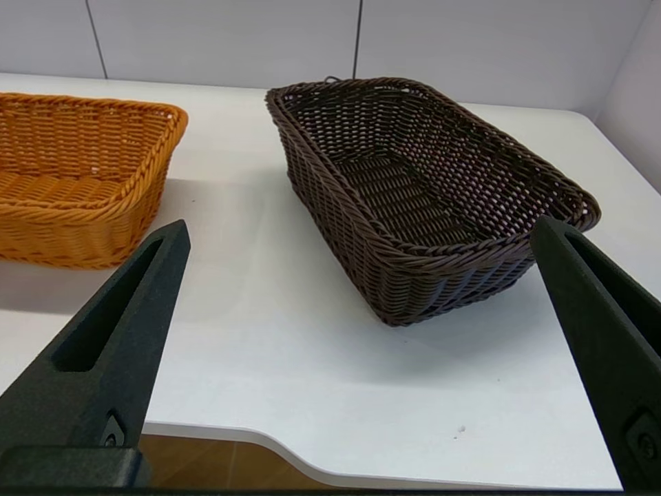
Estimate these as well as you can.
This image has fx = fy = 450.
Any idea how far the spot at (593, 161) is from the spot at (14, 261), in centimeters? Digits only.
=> 64.5
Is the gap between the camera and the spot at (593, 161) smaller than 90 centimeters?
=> yep
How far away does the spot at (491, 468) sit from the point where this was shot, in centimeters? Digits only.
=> 25.1
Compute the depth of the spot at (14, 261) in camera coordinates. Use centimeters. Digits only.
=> 36.4
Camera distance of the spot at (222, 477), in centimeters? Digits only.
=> 24.8
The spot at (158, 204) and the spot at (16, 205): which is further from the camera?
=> spot at (158, 204)
